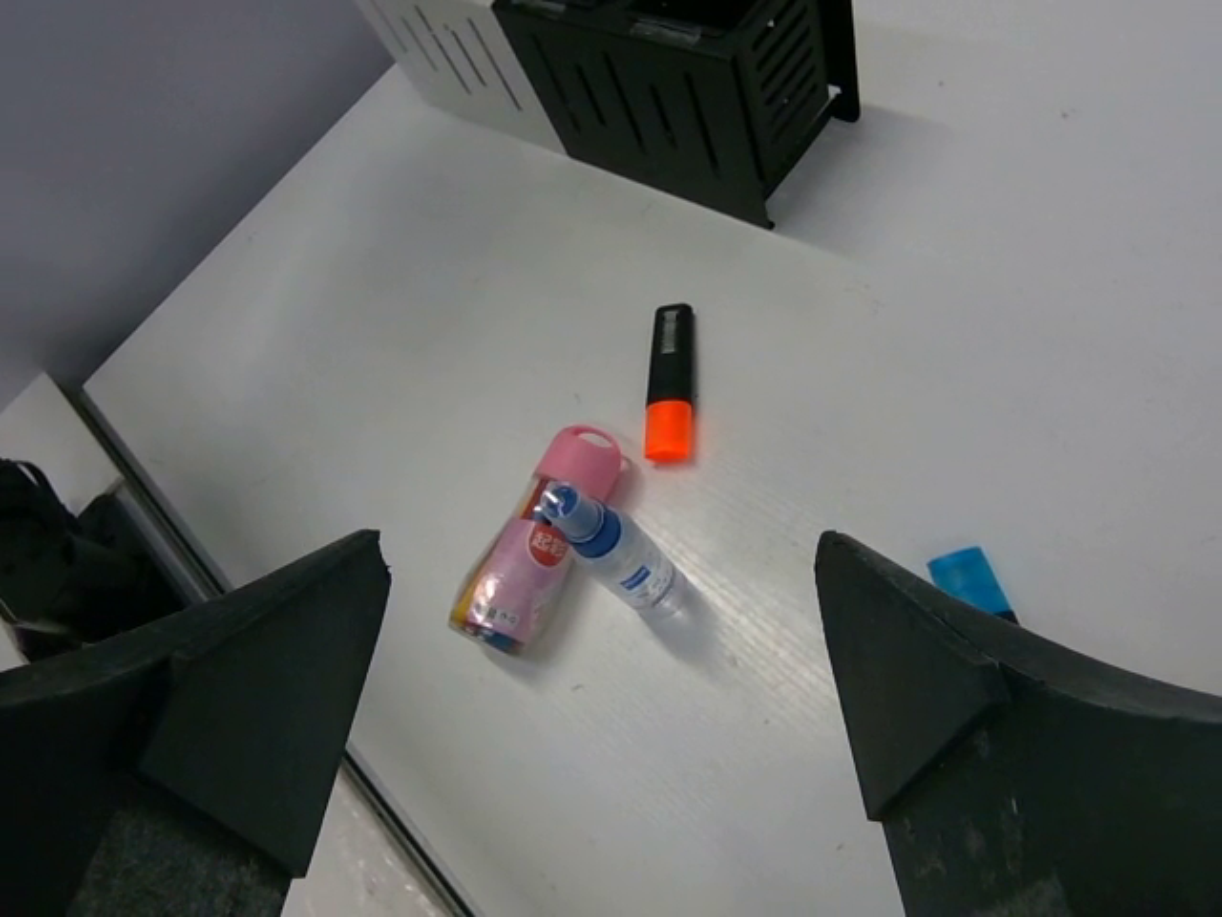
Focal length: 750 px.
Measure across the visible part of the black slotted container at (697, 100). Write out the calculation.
Physical size ≈ 21.1 cm
Edge pixels: (548, 113), (858, 113)
Size in pixels = 858 - 548 = 310 px
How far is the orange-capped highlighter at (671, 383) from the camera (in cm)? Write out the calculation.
Physical size ≈ 2.7 cm
Edge pixels: (648, 382), (694, 385)
Size in pixels = sqrt((694 - 648)^2 + (385 - 382)^2) = 46 px
Depth = focal length * physical size / size in pixels = 750 * 2.7 / 46 = 44.0 cm
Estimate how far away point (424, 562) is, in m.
0.46
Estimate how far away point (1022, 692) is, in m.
0.07
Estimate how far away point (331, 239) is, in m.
0.63
